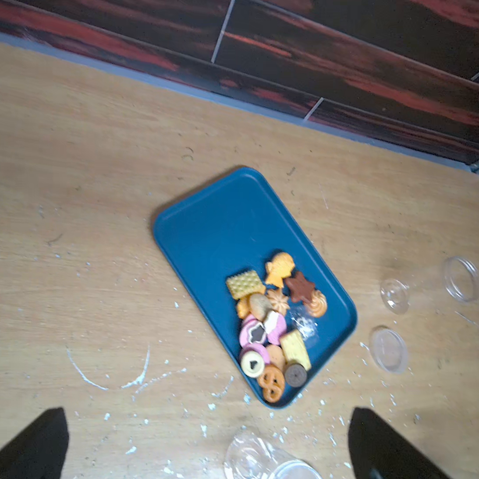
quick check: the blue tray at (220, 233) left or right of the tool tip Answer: Right.
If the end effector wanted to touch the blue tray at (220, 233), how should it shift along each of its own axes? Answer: Right by 2.8 cm, down by 8.8 cm and forward by 36.4 cm.
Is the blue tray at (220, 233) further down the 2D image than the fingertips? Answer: No.
